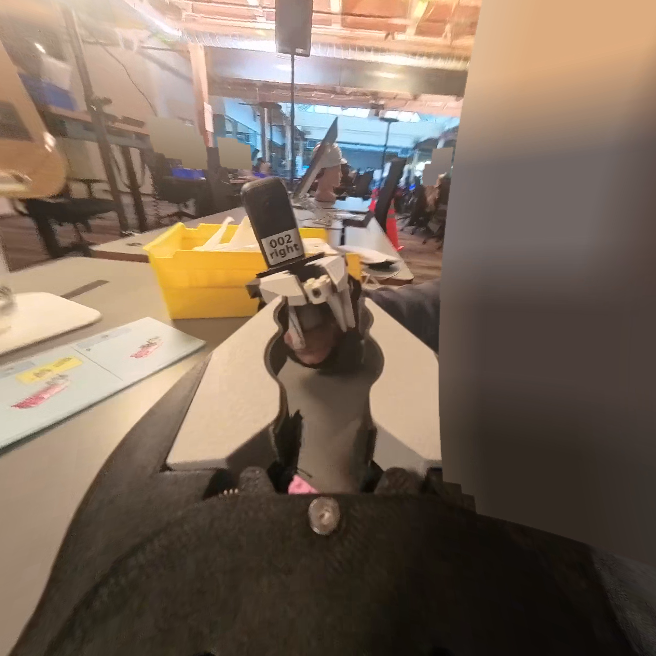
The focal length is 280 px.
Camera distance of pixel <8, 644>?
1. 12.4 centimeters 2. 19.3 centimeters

1. 12.4 centimeters

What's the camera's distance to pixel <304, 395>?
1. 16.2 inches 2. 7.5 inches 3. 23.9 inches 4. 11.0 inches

4. 11.0 inches

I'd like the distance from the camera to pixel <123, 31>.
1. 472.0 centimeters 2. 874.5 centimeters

1. 472.0 centimeters

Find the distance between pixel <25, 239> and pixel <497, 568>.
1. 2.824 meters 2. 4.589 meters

2. 4.589 meters

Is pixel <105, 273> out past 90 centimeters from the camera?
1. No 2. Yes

1. No

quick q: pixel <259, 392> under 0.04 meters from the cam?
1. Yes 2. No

2. No

